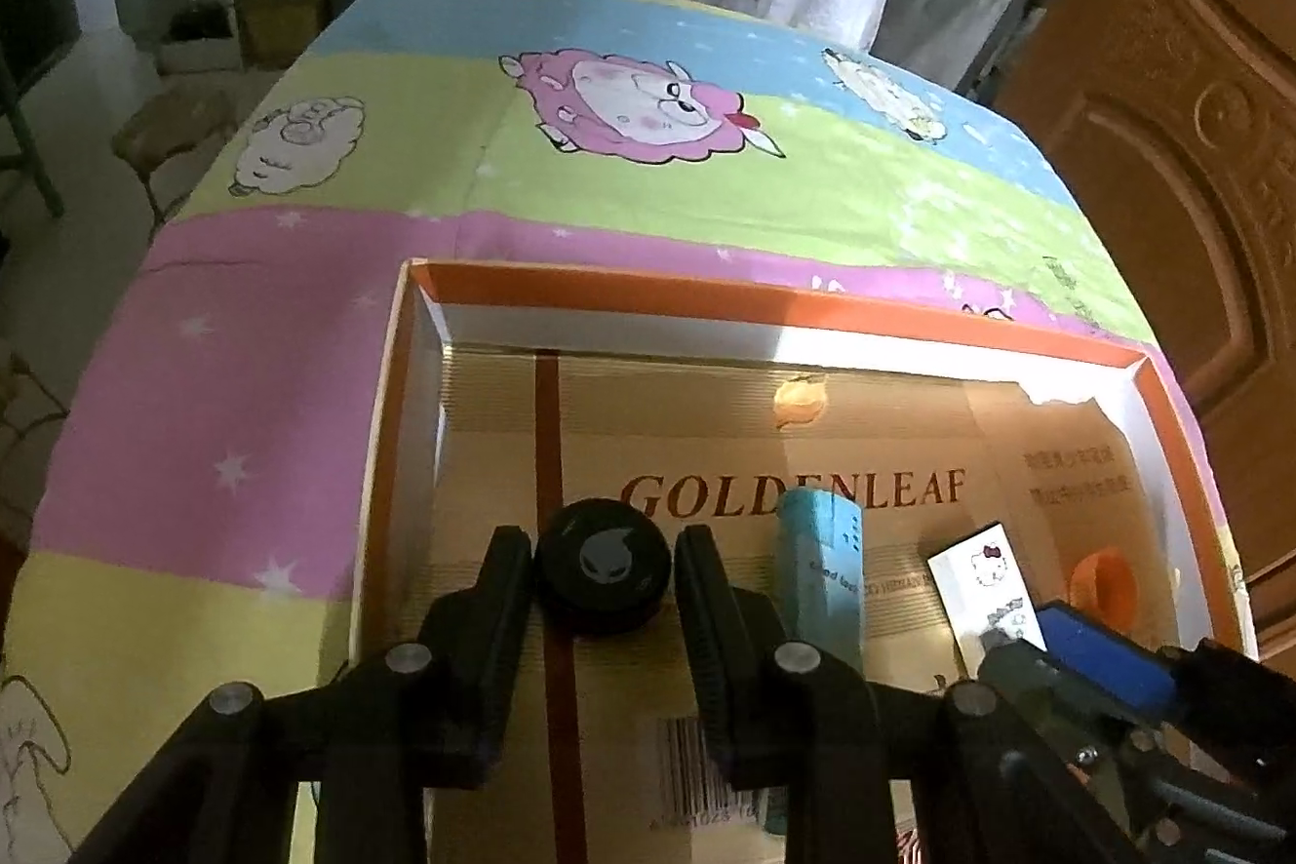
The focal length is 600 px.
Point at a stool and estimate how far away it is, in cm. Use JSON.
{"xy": [177, 119], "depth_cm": 76.5}
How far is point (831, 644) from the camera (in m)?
0.12
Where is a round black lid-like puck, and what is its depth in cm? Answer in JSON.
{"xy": [601, 559], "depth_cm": 12.1}
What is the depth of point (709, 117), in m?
0.26
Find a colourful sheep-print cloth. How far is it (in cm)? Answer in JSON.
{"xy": [514, 119], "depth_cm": 23.2}
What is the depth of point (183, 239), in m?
0.17
